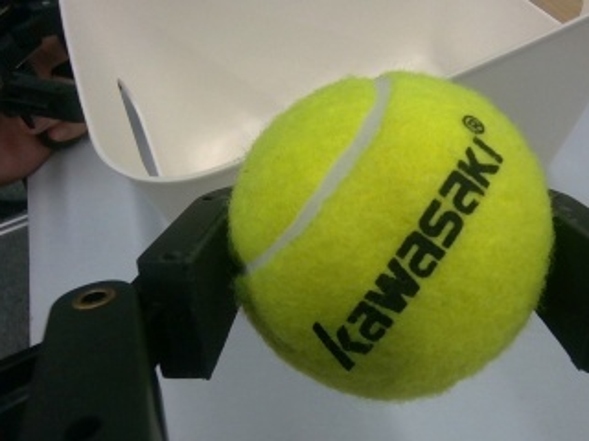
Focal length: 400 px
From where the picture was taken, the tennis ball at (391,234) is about 6.7 centimetres away.
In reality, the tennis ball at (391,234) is 6.1 centimetres wide.
